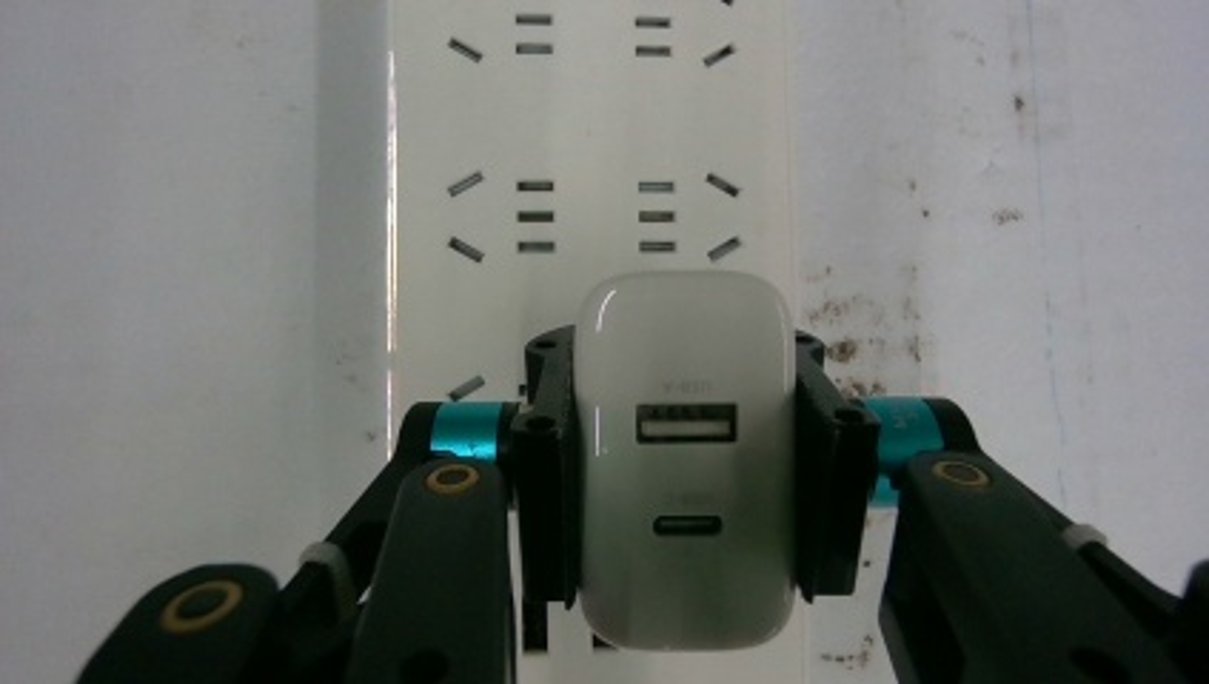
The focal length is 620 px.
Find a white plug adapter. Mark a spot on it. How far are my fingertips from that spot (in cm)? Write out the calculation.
Where the fingertips would meet: at (652, 377), depth ≈ 11.2 cm
White plug adapter: at (682, 334), depth ≈ 8.5 cm
Ahead = object depth - fingertip depth = 8.5 - 11.2 = -2.7 cm
Right of the fingertips ≈ 0.2 cm
Down from the fingertips ≈ -0.7 cm
Distance = sqrt(ahead^2 + right^2 + down^2) = sqrt((-2.7)^2 + 0.2^2 + (-0.7)^2) = 2.8 cm
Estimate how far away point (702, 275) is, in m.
0.087
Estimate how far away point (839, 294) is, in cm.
16.2
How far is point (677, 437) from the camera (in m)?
0.085
